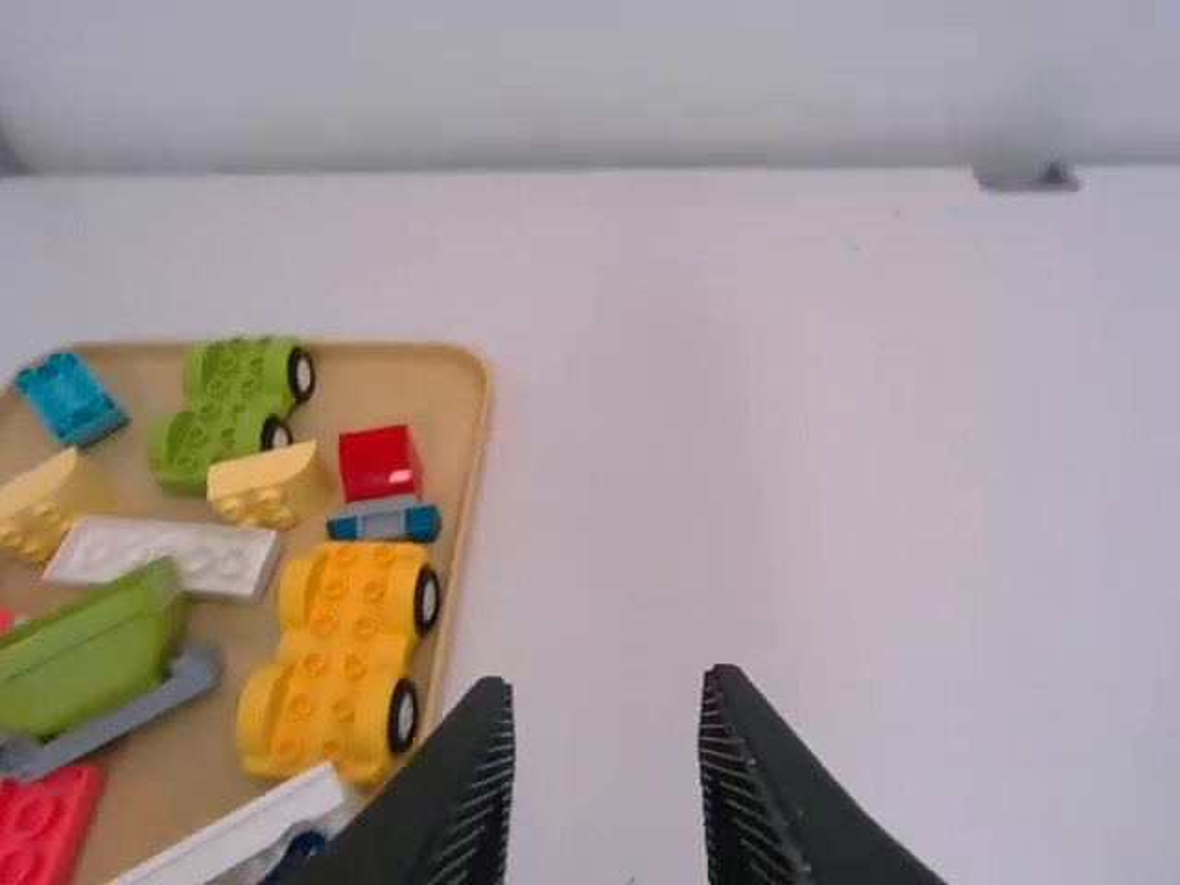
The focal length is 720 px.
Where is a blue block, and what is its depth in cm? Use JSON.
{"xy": [69, 395], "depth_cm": 37.3}
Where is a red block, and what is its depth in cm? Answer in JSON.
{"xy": [377, 460], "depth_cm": 33.3}
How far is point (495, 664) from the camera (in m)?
0.30
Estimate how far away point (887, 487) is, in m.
0.34
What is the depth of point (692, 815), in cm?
26.2
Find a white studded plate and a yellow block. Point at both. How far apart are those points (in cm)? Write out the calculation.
White studded plate: at (216, 557), depth: about 31.6 cm
Yellow block: at (259, 489), depth: about 31.6 cm
Offset across the image: about 3.5 cm
Depth offset = 31.6 - 31.6 = 0.0 cm
Distance = sqrt(offset across the image^2 + depth offset^2) = sqrt(3.5^2 + 0.0^2) = 3.5 cm
